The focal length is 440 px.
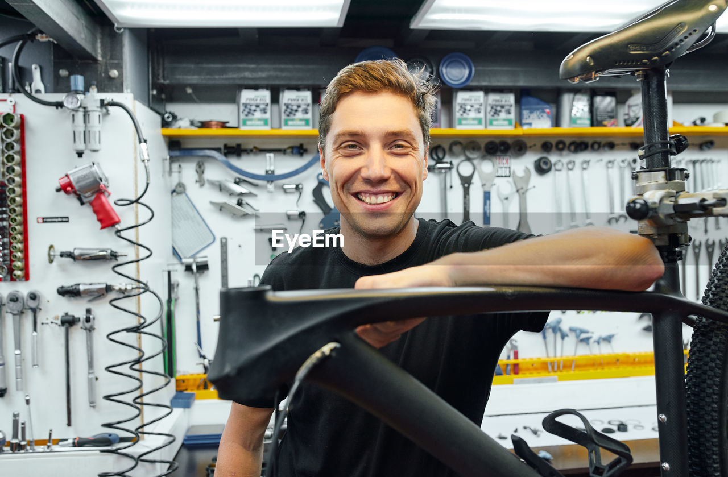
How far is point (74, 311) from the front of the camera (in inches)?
75.7

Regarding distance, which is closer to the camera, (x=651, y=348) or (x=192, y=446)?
(x=192, y=446)

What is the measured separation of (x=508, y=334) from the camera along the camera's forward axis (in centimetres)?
89

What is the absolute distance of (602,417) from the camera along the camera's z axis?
222 cm

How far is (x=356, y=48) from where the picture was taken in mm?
2375

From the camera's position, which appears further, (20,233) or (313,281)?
(20,233)

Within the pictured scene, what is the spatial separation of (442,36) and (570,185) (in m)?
1.14

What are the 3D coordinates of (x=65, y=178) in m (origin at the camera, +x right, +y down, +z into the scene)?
(-1.24, -0.25, 1.82)

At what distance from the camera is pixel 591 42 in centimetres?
55

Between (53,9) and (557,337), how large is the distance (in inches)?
111

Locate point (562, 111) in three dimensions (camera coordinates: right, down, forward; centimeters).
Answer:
(112, -72, 247)

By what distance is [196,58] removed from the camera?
232 cm

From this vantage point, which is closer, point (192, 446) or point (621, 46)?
point (621, 46)

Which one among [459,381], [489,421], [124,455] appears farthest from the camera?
[489,421]

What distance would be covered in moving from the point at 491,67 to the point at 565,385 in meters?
1.76

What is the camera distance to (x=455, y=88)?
7.84 feet

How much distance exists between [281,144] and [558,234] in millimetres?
2071

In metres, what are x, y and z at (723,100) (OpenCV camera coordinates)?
(2.25, -0.86, 2.74)

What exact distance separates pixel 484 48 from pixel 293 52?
1.06m

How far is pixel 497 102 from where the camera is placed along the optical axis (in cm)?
239

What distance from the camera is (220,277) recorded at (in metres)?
2.44

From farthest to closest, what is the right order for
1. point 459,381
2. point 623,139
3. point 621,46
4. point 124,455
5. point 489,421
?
point 623,139, point 489,421, point 124,455, point 459,381, point 621,46

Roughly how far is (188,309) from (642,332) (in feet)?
8.64
